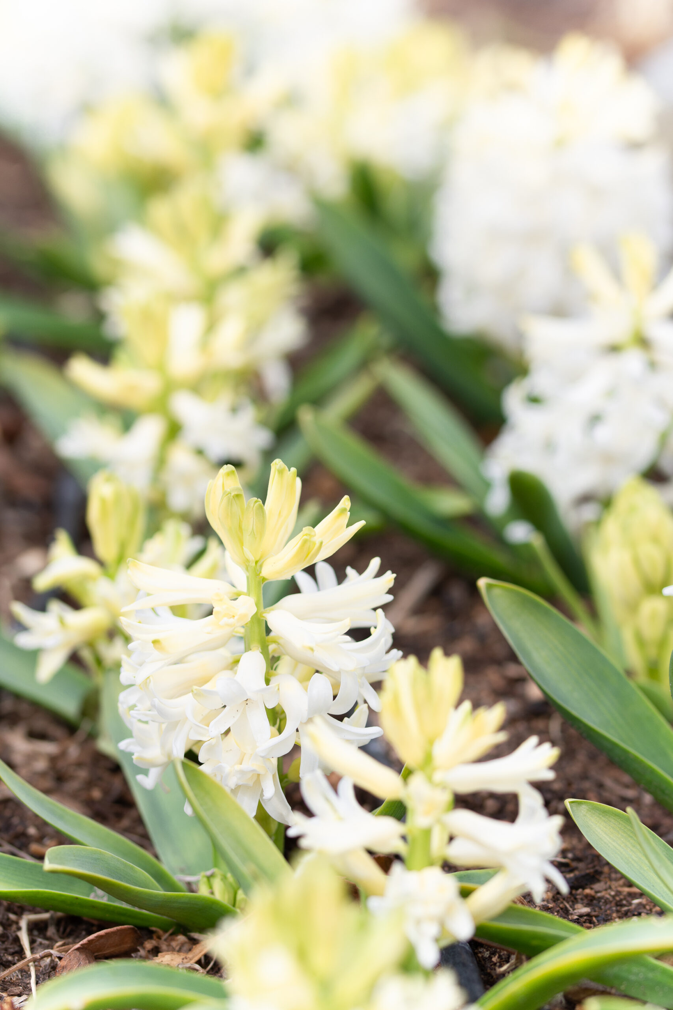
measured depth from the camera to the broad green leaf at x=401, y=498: 60 cm
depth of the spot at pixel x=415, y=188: 88 cm
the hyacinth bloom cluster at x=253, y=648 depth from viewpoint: 39 cm
